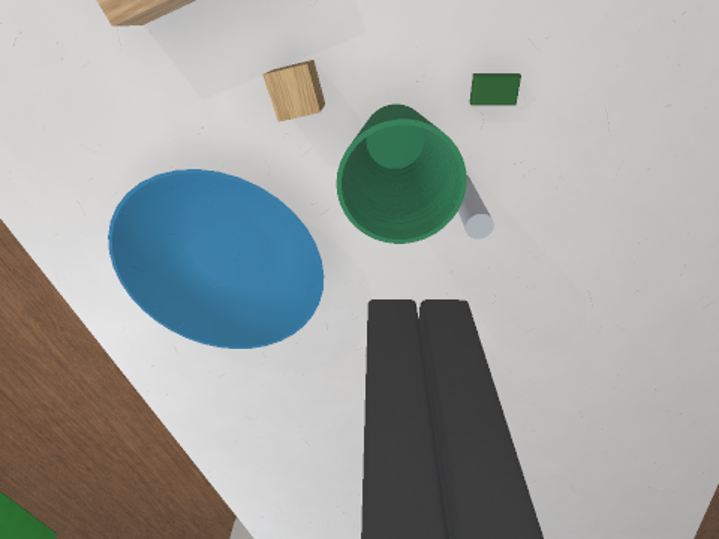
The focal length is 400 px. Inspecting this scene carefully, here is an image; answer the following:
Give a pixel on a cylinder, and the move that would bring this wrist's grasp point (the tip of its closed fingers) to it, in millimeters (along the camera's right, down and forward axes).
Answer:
(475, 214), offset (65, -47, 172)

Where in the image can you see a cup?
(400,177)

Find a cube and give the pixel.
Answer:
(295, 90)

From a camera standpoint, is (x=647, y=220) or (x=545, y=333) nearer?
(x=647, y=220)

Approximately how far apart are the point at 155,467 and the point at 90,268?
1.791 metres

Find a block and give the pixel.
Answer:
[495, 89]

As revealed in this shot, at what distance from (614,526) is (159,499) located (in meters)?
2.043

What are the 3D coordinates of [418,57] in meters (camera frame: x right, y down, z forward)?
(0.044, -0.155, 0.288)

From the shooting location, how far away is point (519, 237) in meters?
0.363

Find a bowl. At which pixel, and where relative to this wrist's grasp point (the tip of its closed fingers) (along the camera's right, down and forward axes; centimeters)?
(216, 259), offset (-15.1, -2.0, 29.4)

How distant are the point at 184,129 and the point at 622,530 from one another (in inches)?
33.90

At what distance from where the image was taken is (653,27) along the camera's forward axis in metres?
0.271

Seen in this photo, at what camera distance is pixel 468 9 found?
27.1cm

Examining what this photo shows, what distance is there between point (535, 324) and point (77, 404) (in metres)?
1.811

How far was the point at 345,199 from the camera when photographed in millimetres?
239

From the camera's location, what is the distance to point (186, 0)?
0.871 ft

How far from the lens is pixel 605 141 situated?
1.028 feet

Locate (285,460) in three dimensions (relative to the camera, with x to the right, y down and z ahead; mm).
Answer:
(-106, 274, 572)

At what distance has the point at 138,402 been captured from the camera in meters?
1.566

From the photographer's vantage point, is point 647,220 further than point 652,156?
Yes

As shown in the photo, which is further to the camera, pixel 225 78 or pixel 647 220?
pixel 647 220

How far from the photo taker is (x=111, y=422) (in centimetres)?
164.5
